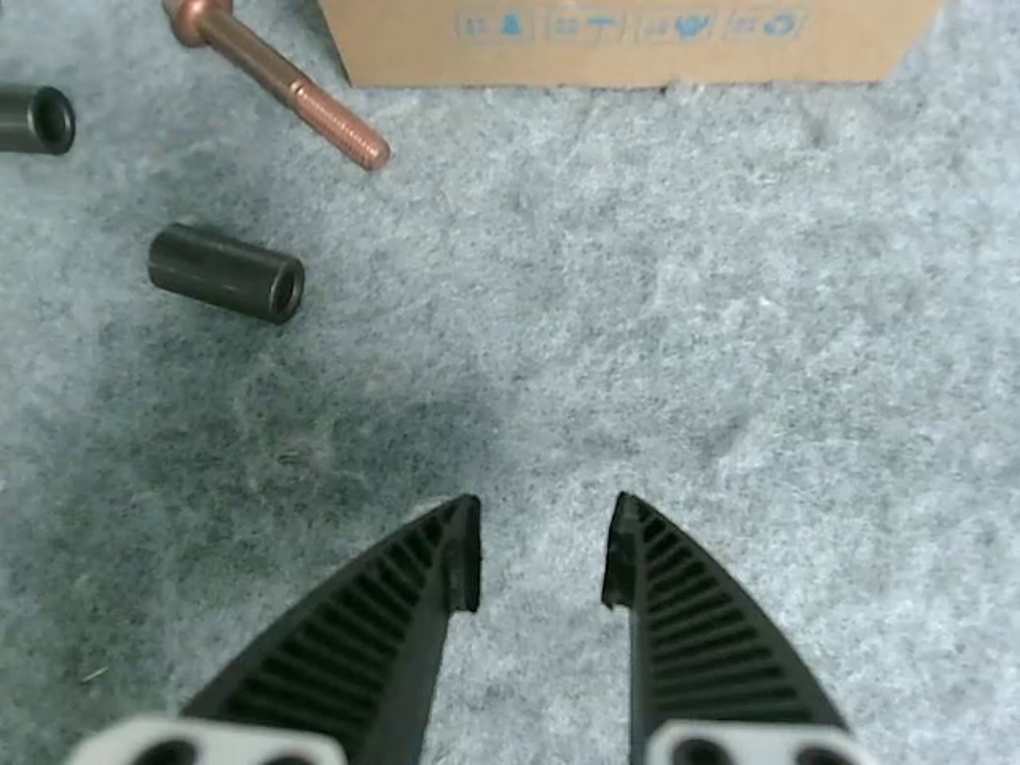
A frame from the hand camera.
At full length, the sleeve at 228,271 measures close to 4 centimetres.
The span of the sleeve at 228,271 from edge to edge is 2 centimetres.
